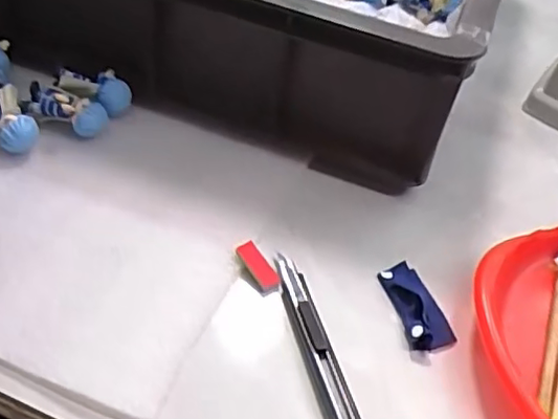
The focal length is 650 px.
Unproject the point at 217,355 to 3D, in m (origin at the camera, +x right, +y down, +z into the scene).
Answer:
(-0.036, 0.085, 0.378)

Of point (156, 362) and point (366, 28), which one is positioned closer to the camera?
point (156, 362)

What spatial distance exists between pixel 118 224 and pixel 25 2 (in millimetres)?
202

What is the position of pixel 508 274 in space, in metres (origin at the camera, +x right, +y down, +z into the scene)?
(0.149, 0.043, 0.432)

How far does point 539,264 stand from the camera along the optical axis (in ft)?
1.457

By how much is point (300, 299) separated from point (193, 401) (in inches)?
3.64

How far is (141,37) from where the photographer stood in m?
0.473

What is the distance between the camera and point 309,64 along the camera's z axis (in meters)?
0.444

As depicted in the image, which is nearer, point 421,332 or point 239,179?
point 421,332

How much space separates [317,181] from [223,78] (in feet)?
0.344

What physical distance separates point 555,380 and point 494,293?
63 millimetres

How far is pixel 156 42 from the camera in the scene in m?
0.473

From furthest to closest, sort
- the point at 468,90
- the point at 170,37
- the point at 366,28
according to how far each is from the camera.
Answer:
1. the point at 468,90
2. the point at 170,37
3. the point at 366,28

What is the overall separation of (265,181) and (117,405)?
209 millimetres

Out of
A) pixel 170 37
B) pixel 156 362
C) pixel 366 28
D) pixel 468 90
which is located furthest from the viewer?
pixel 468 90

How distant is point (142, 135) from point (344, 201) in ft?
0.539

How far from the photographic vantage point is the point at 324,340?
38.2 centimetres

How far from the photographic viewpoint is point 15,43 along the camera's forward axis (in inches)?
20.64

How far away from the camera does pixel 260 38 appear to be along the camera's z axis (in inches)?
17.33

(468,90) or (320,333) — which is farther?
(468,90)

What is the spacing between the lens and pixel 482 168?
0.522 metres

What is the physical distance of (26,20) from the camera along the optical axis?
50.7 cm

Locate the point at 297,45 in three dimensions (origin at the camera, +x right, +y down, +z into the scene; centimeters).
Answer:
(1.3, -11.0, 43.6)
